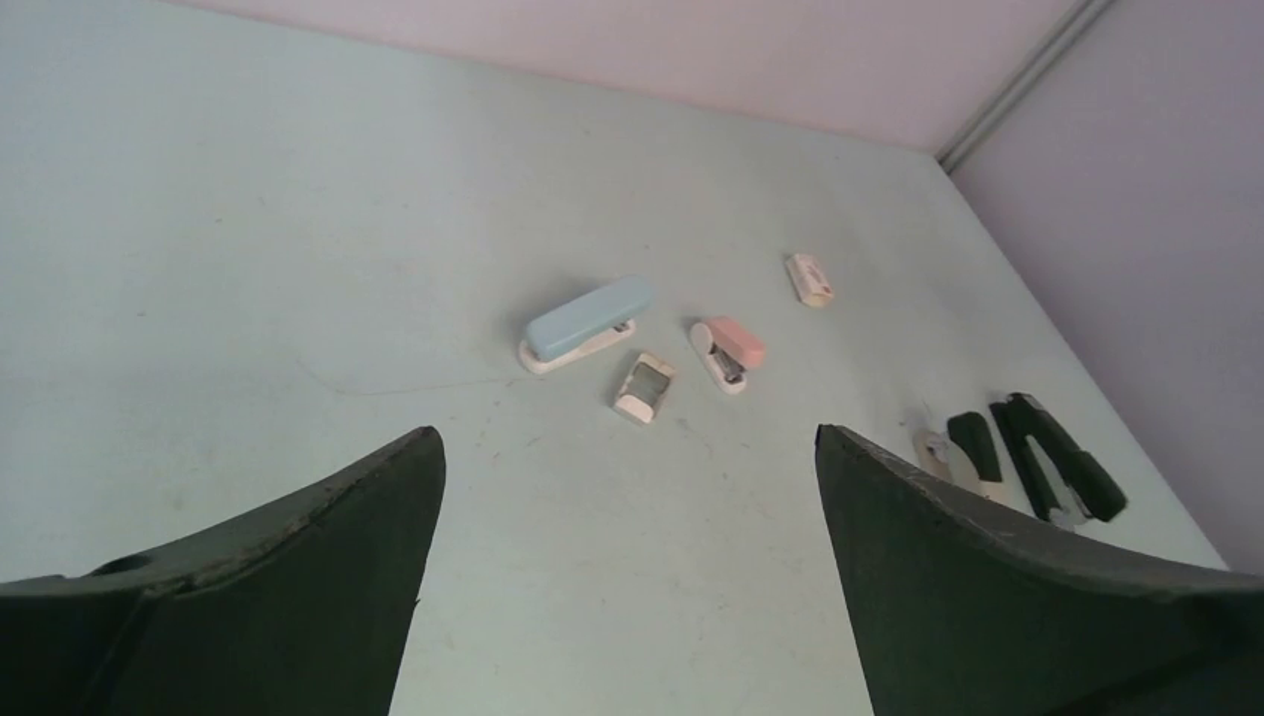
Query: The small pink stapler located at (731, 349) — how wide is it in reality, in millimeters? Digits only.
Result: 60
